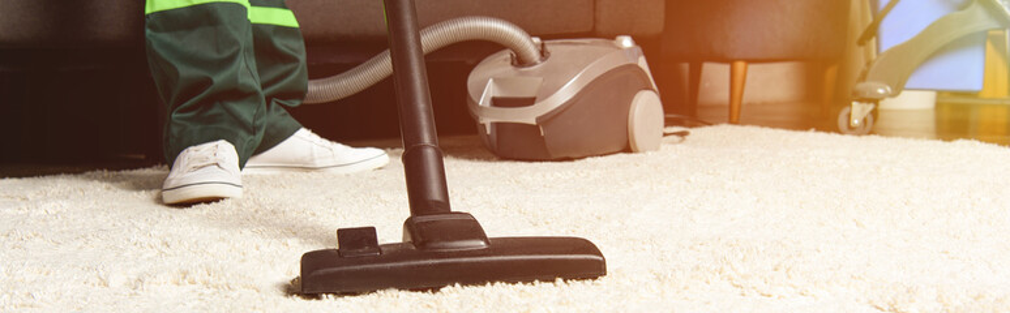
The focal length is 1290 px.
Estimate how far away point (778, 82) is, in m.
4.157
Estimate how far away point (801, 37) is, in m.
2.995
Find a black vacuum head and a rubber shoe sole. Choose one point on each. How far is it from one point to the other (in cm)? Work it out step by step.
Black vacuum head: pixel (445, 262), depth ~ 134.5 cm
Rubber shoe sole: pixel (326, 170), depth ~ 208.7 cm
Offset in the image plane ~ 24.4 cm
Depth offset = 208.7 - 134.5 = 74.2 cm
Straight-line distance = sqrt(offset in the image plane**2 + depth offset**2) = sqrt(24.4**2 + 74.2**2) = 78.1 cm
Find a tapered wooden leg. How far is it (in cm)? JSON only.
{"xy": [736, 89], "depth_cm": 306.6}
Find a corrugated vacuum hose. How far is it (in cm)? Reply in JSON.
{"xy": [429, 43], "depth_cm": 217.6}
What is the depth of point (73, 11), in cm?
217.6
